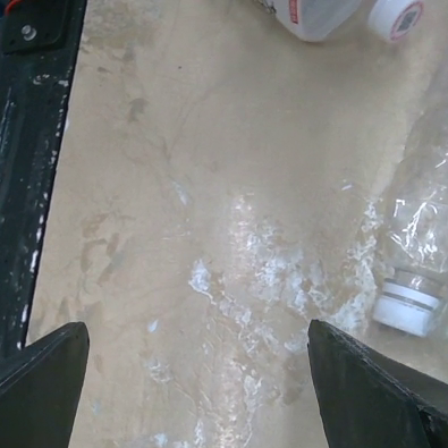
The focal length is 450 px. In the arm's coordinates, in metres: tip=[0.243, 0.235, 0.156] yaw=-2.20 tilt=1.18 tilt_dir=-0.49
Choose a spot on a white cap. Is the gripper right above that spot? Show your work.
White cap: pixel (392, 17)
Where the gripper would land: (269, 368)
Gap right in the image ≈ 0.091 m
Gap up in the image ≈ 0.196 m
Image right, in the arm's axes = (cos(yaw), sin(yaw)) = (cos(-2.20), sin(-2.20)) = (-0.589, -0.808)
Image up, in the arm's axes = (-sin(yaw), cos(yaw)) = (0.808, -0.589)
Move = gap right × image right + gap up × image up = 0.091 × (-0.589, -0.808) + 0.196 × (0.808, -0.589) = (0.105, -0.189) m
New position = tip + move = (0.243, 0.235) + (0.105, -0.189) = (0.348, 0.046) m
Distance to move = √(0.105² + (-0.189)²) = 0.216 m
Lined up (within 0.02 m)? 0.216 ≥ 0.02, so no
